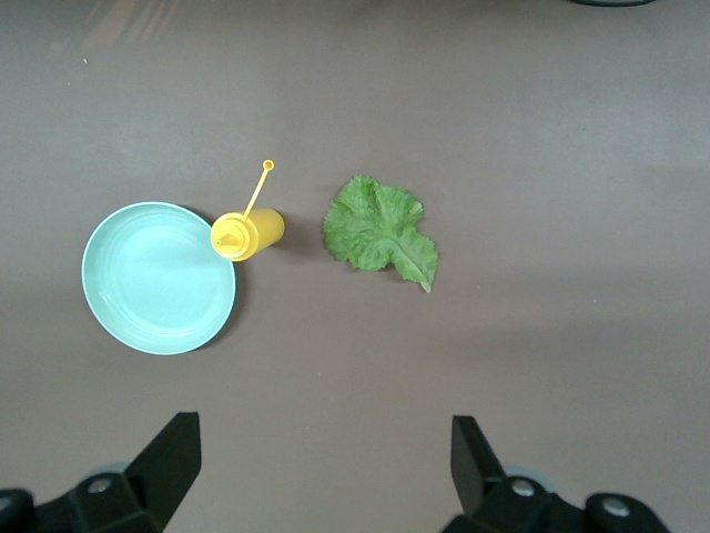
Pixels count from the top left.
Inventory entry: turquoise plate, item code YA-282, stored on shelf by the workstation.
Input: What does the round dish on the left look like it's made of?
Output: Probably plastic
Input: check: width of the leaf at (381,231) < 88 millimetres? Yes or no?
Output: No
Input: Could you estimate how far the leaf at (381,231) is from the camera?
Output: 545 millimetres
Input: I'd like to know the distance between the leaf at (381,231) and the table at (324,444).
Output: 311 millimetres
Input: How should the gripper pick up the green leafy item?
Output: Pinch it gently so that it doesn't tear or get crushed.
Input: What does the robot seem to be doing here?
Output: Tabletop pick-and-place with food-related items
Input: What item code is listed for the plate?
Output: YA-282
